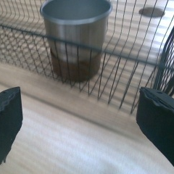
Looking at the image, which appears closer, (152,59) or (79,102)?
(79,102)

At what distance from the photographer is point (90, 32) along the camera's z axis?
0.550 feet

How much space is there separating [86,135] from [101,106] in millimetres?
40

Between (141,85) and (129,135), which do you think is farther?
(141,85)

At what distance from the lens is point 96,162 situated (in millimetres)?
150

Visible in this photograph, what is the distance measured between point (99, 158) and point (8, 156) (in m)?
0.091

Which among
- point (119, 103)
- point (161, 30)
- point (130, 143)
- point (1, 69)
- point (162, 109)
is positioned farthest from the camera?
point (161, 30)

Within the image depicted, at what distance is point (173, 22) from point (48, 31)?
254 millimetres

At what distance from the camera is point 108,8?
0.179 metres

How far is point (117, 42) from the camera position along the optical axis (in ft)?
0.897

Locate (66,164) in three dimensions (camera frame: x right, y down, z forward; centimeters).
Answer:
(-2.0, 7.3, 14.8)

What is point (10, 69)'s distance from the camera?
231mm

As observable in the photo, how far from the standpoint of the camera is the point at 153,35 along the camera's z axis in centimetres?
28.7

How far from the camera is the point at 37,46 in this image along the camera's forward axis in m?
0.267

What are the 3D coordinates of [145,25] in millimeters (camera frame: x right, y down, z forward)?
(108, -115, 311)

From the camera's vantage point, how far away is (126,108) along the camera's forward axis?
0.189 m

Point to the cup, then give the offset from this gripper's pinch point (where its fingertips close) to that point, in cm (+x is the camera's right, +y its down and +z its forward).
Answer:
(75, 35), offset (-0.6, -6.0, 5.4)

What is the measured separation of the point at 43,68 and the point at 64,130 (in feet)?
0.350
